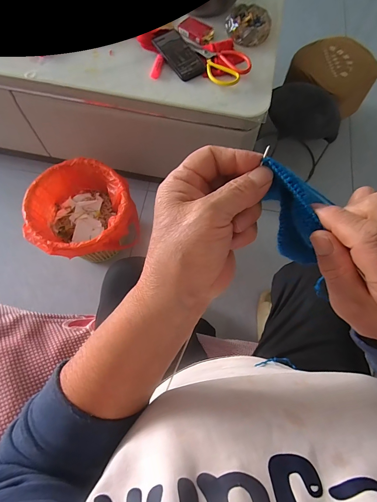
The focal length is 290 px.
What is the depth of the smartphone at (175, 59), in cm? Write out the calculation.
Edge pixels: (159, 33), (198, 76)
Actual size across the view ≈ 15.0 cm
Size in pixels = √((198 - 159)² + (76 - 33)²) = 58 px
Depth = focal length · actual size / size in pixels = 290 · 15.0 / 58 = 75.0 cm
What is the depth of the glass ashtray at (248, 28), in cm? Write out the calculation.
Edge pixels: (224, 25), (271, 25)
Actual size across the view ≈ 12.8 cm
Size in pixels = 271 - 224 = 47 px
Depth = focal length · actual size / size in pixels = 290 · 12.8 / 47 = 79.0 cm
